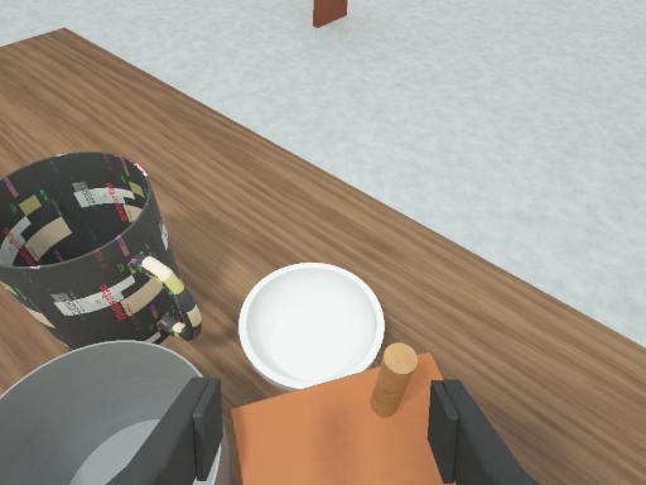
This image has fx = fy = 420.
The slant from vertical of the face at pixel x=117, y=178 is 1 degree.
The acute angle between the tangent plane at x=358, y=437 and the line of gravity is 90 degrees.
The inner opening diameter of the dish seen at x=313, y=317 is 0.087 metres.
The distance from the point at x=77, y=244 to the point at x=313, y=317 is 0.178 metres.
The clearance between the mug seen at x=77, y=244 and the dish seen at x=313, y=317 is 0.024 metres.
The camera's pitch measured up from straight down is 42 degrees.
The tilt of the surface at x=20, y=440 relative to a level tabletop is 87 degrees.
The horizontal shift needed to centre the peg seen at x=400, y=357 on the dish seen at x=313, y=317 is 0.077 metres.
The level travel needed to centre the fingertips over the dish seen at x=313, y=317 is 0.112 metres.
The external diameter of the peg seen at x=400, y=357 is 0.014 metres.
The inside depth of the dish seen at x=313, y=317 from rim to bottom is 0.029 metres.
